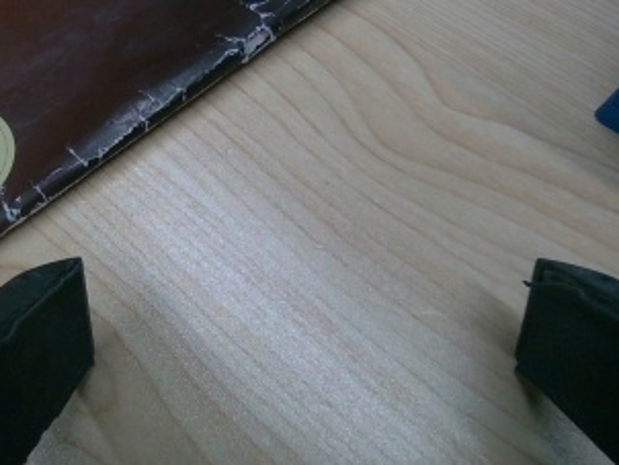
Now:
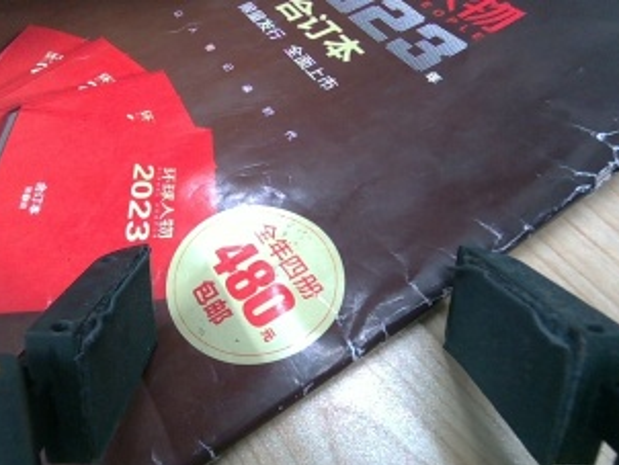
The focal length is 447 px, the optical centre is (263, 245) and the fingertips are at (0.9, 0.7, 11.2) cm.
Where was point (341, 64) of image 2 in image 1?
out of view
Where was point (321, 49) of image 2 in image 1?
out of view
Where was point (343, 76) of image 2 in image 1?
out of view
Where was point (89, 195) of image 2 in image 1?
out of view
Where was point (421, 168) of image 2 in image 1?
[102, 54]
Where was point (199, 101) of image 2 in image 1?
out of view
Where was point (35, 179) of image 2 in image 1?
out of view
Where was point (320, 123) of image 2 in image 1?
[15, 26]
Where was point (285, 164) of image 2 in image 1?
out of view
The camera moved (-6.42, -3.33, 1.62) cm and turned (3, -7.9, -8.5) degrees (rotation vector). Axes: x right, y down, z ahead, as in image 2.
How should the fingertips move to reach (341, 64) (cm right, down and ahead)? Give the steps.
Match in image 1: out of view, so can't triangulate
Depth by eye ≈ 14.6 cm
Right of the camera = (x - centre x) * depth / focal length = (341 - 263) * 14.6 / 447 = 2.5 cm
Down from the camera = (y - centre y) * depth / focal length = (64 - 245) * 14.6 / 447 = -5.9 cm
Offset = (right, down, depth) - fingertips = (2.5, -5.9, 14.6) - (0.9, 0.7, 11.2) = (1.6, -6.6, 3.4) cm
Between the fingers? no
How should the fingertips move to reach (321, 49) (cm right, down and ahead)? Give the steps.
Match in image 1: out of view, so can't triangulate
Depth by eye ≈ 15.0 cm
Right of the camera = (x - centre x) * depth / focal length = (321 - 263) * 15.0 / 447 = 1.9 cm
Down from the camera = (y - centre y) * depth / focal length = (49 - 245) * 15.0 / 447 = -6.6 cm
Offset = (right, down, depth) - fingertips = (1.9, -6.6, 15.0) - (0.9, 0.7, 11.2) = (1.0, -7.3, 3.8) cm
Between the fingers? no
